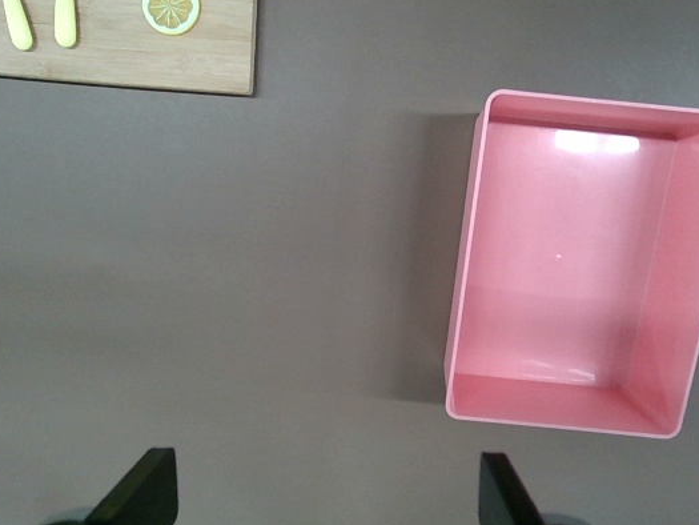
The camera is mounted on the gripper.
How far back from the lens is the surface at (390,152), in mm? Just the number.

573

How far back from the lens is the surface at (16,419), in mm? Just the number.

656

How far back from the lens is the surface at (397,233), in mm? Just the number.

587

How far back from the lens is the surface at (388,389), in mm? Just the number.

618

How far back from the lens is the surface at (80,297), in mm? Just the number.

624

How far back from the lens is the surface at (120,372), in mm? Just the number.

637

